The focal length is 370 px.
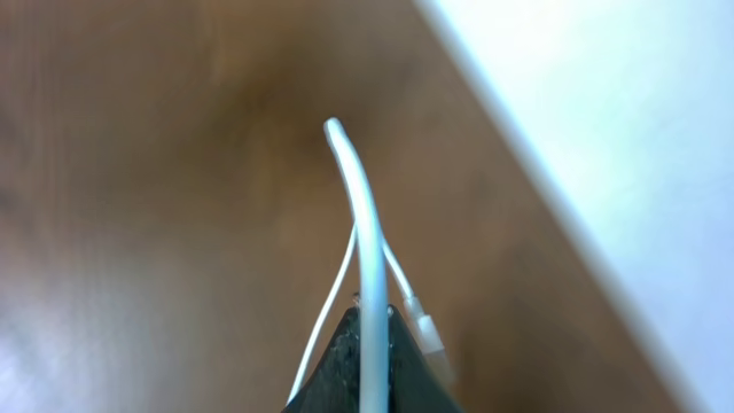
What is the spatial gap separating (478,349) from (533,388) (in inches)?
2.62

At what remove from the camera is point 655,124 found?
360mm

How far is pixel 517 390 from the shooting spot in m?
0.359

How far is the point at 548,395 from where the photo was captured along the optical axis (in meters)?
0.365

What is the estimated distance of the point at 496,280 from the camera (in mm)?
407

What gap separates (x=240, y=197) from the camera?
0.367 m

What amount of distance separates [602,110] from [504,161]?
125 millimetres

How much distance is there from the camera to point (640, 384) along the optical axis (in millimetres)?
399

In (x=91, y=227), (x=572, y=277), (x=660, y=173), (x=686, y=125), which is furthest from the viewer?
(x=572, y=277)

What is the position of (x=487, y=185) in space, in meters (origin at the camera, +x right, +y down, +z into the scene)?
(0.155, -0.024, 0.464)

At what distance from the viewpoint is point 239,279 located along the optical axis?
333mm

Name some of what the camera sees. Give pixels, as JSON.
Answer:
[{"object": "white cable", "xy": [366, 230]}]

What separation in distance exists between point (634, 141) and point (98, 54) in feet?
1.873

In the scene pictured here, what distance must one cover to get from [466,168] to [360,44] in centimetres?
22.6

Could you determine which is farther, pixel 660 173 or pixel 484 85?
pixel 484 85

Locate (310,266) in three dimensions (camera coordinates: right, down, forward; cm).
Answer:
(-5.1, 5.9, 35.6)

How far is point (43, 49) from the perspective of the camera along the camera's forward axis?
0.377 m

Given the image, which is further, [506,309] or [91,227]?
[506,309]
